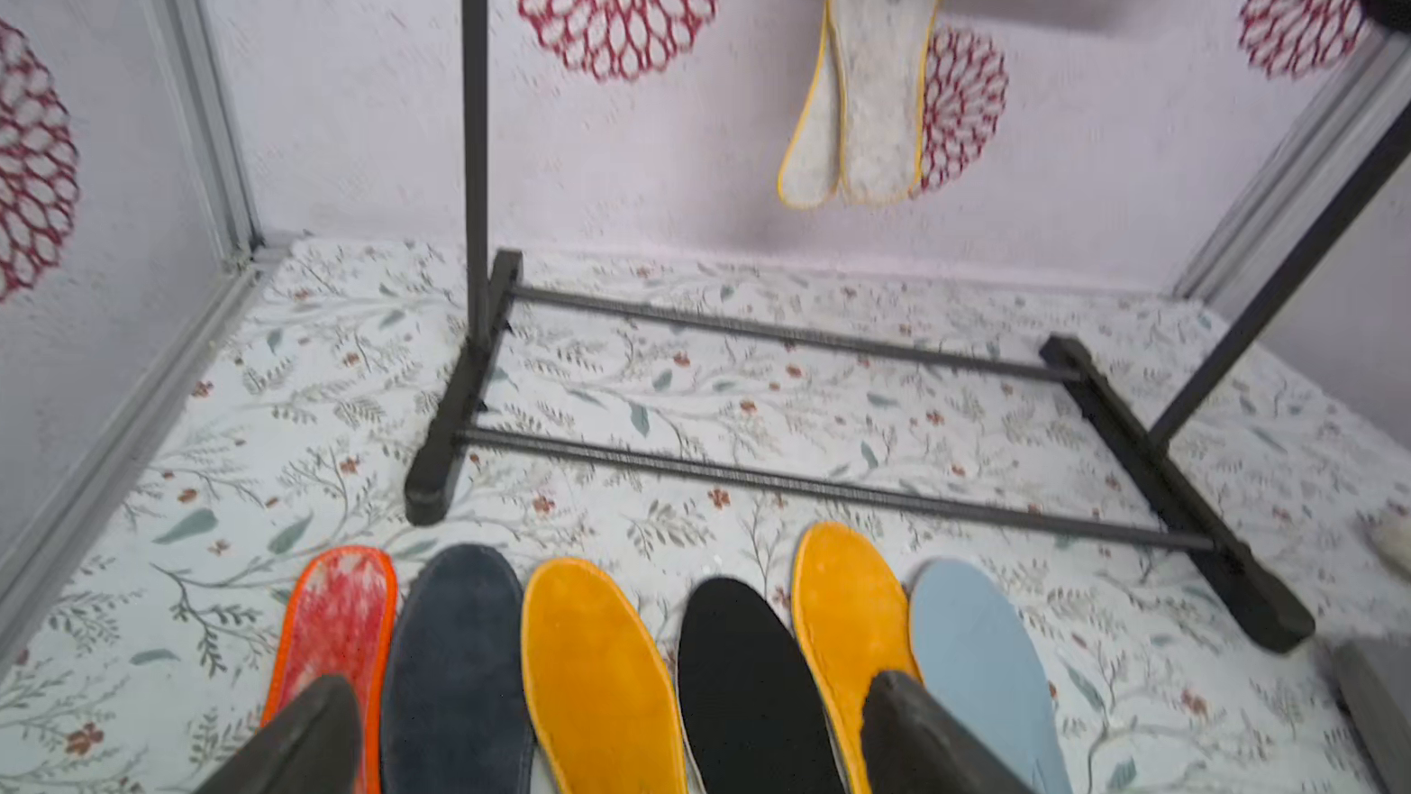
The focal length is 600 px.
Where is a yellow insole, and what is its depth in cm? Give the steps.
Location: (605, 710)
Endpoints: (544, 752), (679, 721)
Span in pixels = √((679 - 544)² + (752 - 721)²) = 139 px
Physical span ≈ 6.9 cm
Depth = focal length · physical span / span in pixels = 600 · 6.9 / 139 = 29.8 cm
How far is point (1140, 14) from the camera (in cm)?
60.0
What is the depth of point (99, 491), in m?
0.40
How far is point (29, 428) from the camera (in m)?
0.40
